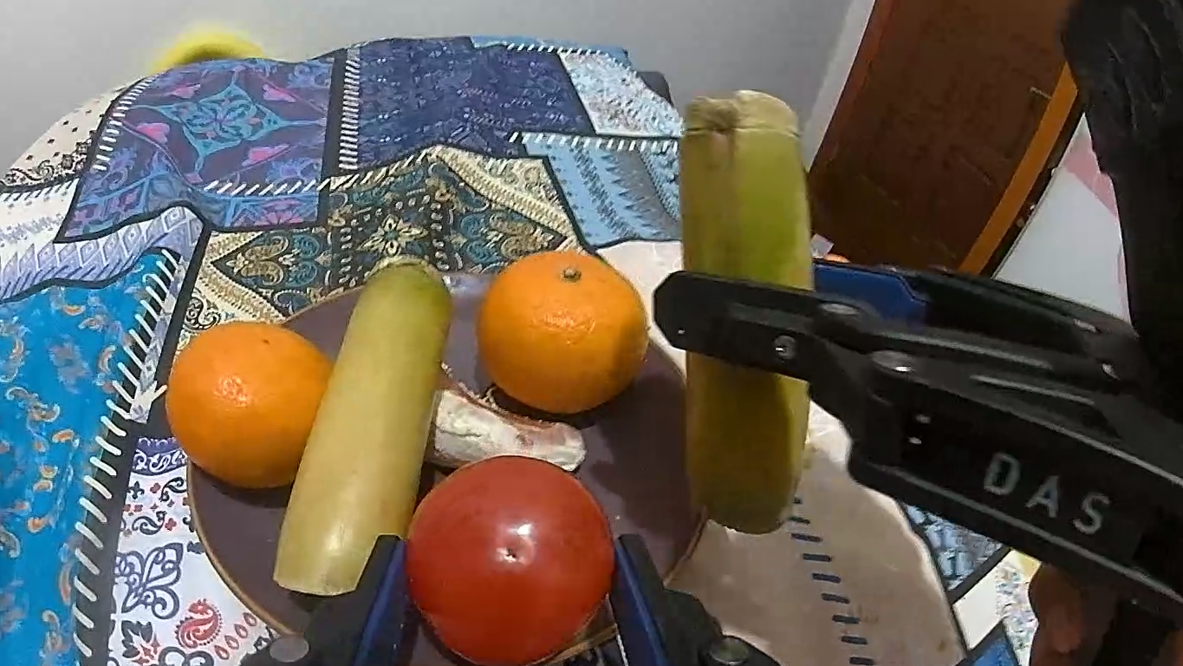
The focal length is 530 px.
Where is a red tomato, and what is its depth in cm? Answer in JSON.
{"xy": [510, 544], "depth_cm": 9.9}
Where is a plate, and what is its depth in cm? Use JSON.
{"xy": [634, 438], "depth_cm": 20.4}
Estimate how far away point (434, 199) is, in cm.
30.3
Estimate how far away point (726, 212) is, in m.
0.108
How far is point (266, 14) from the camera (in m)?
0.798
